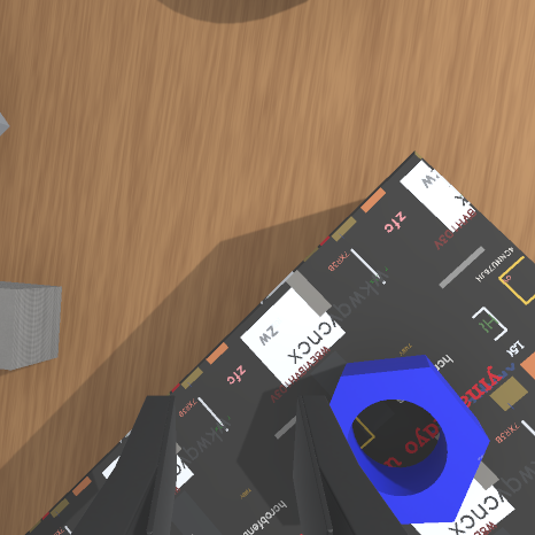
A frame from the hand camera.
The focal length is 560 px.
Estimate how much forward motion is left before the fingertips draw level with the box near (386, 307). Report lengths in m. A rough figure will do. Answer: about 0.06 meters
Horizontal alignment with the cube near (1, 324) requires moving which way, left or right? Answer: left
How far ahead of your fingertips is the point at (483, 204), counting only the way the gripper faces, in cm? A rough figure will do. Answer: about 13 centimeters
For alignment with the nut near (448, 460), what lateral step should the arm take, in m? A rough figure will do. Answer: right 0.05 meters
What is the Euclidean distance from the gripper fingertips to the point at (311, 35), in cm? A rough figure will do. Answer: about 19 centimeters
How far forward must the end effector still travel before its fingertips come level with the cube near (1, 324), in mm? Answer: about 132 millimeters
